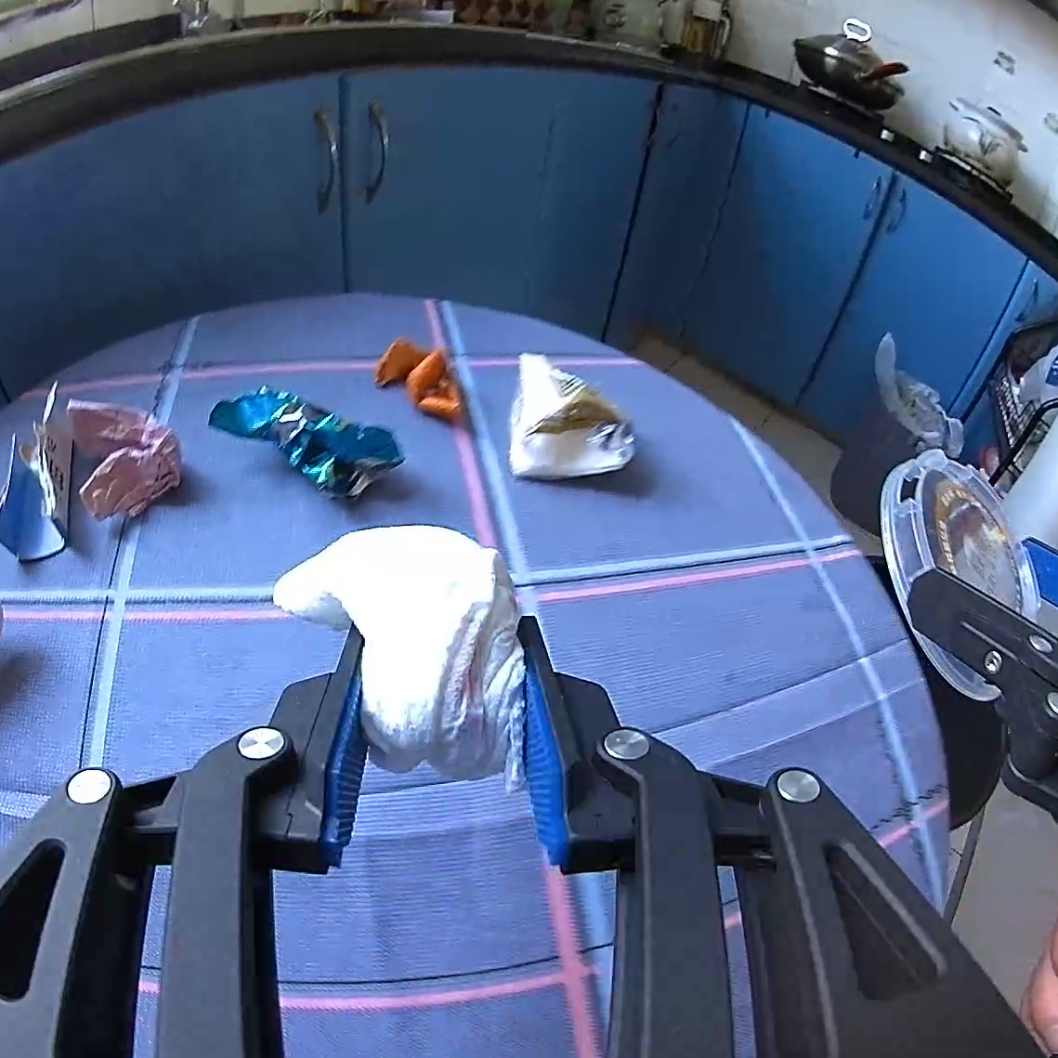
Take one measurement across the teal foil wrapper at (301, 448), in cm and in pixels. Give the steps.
Physical span ≈ 3.1 cm
Edge pixels: (293, 471), (318, 407)
Span in pixels = √((318 − 293)² + (471 − 407)²) = 69 px
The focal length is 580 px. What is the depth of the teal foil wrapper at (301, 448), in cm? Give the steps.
Distance from the camera = focal length × physical span / span in pixels = 580 × 3.1 / 69 = 26.1 cm
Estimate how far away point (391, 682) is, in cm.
9.5
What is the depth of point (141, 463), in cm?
24.0
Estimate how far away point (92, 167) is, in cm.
31.1
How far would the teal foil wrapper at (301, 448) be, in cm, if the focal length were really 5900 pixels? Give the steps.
Distance from the camera = focal length × physical span / span in pixels = 5900 × 3.1 / 69 = 265.1 cm
